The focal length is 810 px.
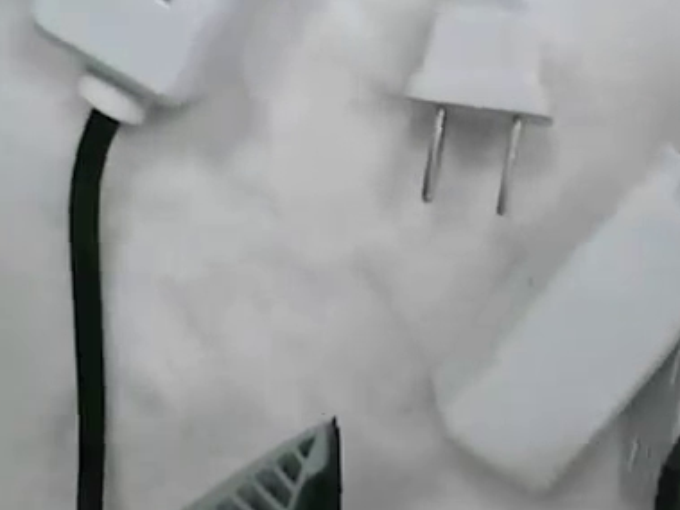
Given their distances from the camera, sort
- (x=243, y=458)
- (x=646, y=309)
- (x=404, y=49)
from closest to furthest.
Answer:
(x=646, y=309) < (x=404, y=49) < (x=243, y=458)

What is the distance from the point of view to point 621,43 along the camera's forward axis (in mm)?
134

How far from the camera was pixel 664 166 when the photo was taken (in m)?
0.127

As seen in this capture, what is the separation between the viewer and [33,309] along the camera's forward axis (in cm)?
16.5

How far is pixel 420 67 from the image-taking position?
0.130m

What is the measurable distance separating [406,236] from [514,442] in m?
0.044

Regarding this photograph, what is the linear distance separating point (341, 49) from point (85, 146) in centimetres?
4.7

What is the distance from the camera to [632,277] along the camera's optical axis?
11.9 cm

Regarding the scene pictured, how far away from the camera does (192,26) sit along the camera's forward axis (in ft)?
0.410

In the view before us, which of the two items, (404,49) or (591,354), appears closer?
(591,354)

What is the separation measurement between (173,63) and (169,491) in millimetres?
91

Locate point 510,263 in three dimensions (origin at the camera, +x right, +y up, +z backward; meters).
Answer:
(0.031, -0.001, -0.147)

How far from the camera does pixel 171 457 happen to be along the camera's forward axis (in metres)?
0.169

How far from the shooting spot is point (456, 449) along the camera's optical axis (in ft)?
0.519

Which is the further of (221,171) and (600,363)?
(221,171)

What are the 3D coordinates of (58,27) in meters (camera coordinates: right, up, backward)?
(-0.042, 0.034, -0.128)

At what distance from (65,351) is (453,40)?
0.098 meters

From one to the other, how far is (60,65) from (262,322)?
0.193ft

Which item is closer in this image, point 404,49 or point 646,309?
point 646,309

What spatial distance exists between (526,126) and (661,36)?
2.6cm

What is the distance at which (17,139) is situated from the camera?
0.513 feet

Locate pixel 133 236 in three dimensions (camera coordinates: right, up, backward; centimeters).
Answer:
(-3.9, 0.3, -15.7)

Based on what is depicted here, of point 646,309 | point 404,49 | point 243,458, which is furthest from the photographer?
point 243,458
